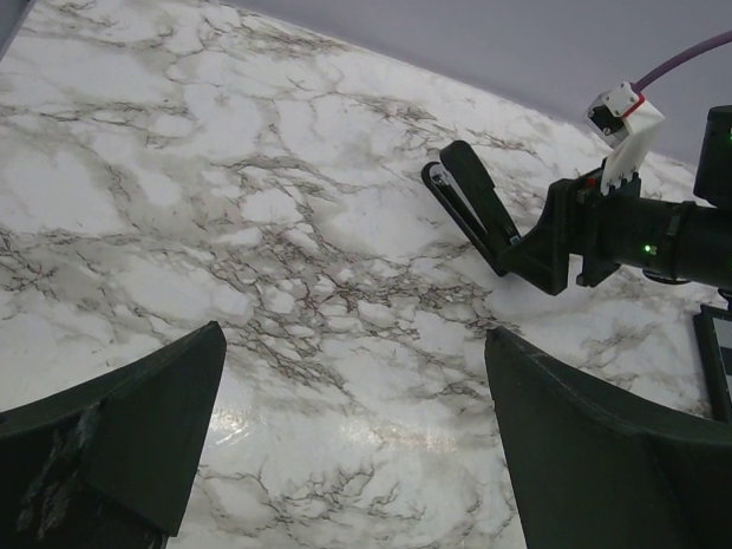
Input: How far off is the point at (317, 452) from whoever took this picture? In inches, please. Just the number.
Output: 15.2
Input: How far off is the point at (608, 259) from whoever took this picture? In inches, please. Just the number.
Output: 15.0
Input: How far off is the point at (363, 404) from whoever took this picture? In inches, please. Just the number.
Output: 16.2
